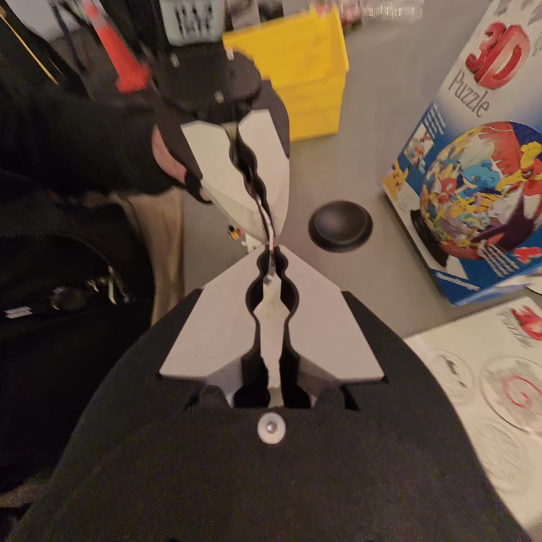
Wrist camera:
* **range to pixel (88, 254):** 27.5 cm
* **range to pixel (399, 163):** 29.9 cm
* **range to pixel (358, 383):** 6.3 cm
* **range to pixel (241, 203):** 14.5 cm
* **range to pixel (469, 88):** 20.7 cm
